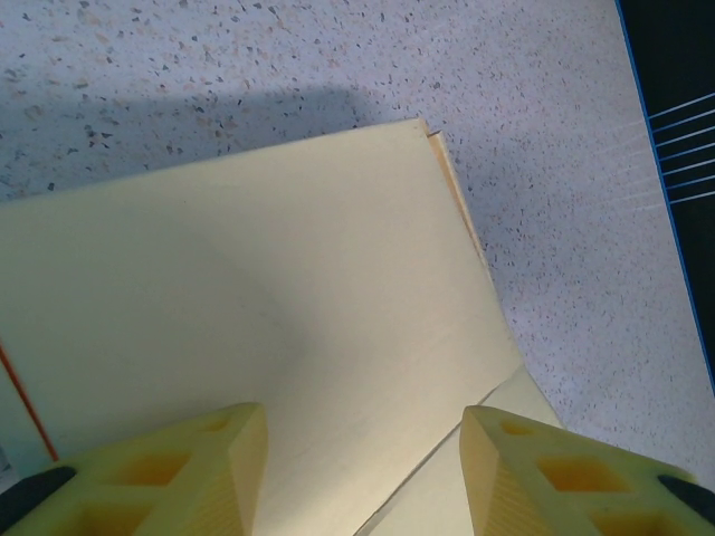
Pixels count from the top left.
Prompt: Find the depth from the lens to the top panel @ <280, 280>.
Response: From the lens, the top panel @ <280, 280> is about 11.2 cm away.

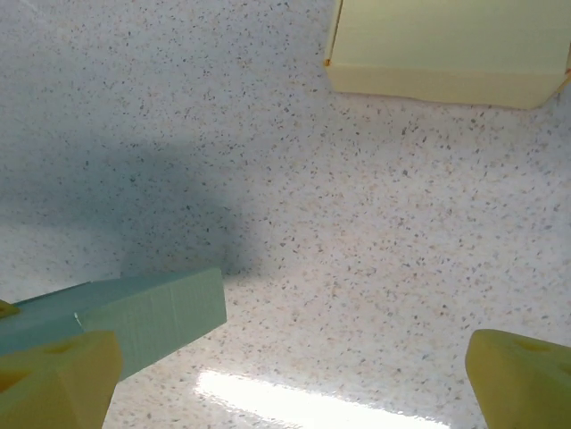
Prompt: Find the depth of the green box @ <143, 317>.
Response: From the lens, the green box @ <143, 317> is about 18.3 cm away.

